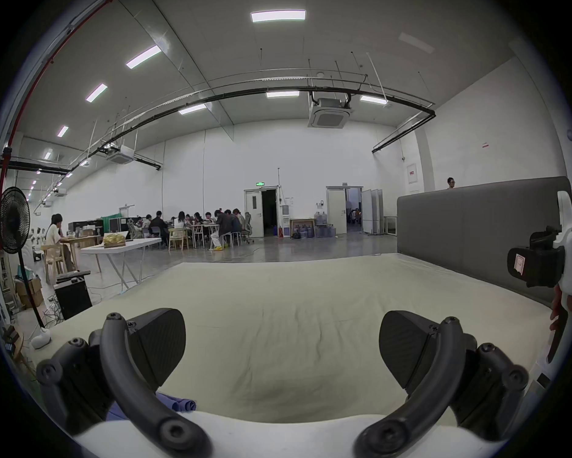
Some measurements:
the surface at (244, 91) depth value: 313.3 cm.
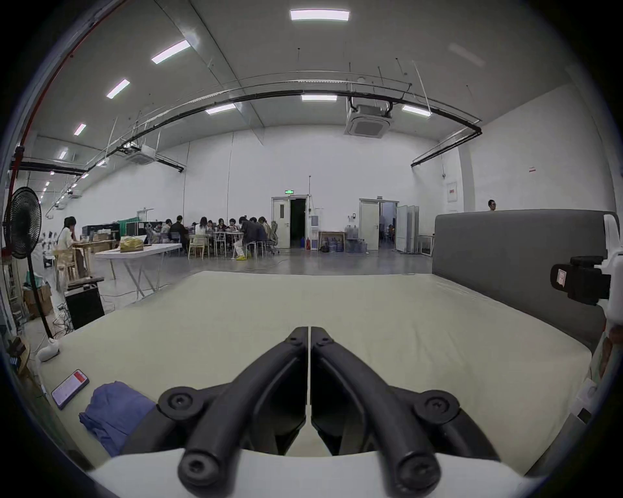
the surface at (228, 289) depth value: 102.3 cm.
